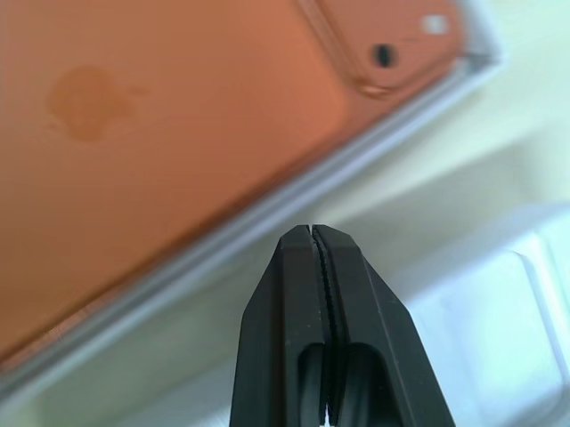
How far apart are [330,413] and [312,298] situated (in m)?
0.02

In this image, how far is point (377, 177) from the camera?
108 millimetres

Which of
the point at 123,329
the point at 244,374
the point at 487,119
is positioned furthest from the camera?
the point at 487,119

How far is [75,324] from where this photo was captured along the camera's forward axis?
8.4 centimetres

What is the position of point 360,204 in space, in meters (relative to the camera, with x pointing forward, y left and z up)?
(0.106, -0.024, 0.003)

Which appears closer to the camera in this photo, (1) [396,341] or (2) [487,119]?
(1) [396,341]

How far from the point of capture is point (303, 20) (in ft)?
0.30

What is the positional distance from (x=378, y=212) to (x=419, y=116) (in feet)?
0.11

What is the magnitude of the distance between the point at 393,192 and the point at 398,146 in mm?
14

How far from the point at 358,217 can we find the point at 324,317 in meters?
0.05

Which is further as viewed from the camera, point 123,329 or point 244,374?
point 123,329

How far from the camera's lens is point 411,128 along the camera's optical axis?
0.11 meters

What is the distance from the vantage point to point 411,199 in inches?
4.39

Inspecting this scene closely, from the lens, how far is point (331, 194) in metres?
0.10

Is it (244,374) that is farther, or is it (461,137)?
(461,137)

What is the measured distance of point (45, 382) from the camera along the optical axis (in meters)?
0.08

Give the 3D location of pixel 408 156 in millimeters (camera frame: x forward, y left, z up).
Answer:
(110, -40, 18)

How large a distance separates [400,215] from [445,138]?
30mm

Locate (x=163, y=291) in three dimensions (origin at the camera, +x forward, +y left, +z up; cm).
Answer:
(8.6, 2.9, -1.9)

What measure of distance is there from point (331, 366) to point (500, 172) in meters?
0.10

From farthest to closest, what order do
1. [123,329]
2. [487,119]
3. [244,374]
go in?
[487,119]
[123,329]
[244,374]

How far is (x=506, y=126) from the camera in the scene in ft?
0.40

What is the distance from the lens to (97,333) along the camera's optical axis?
8.4 centimetres
